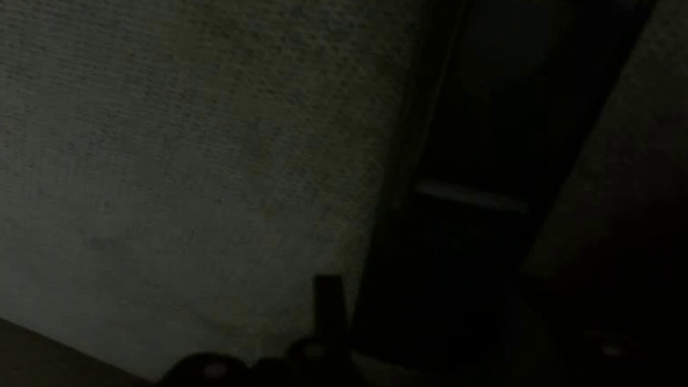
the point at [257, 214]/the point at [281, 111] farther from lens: The point at [257, 214]
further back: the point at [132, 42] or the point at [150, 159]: The point at [150, 159]
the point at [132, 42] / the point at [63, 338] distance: 283mm
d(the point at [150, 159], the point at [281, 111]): 62mm
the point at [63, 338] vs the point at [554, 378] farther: The point at [63, 338]
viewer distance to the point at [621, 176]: 204mm
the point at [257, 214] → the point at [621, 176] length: 127mm
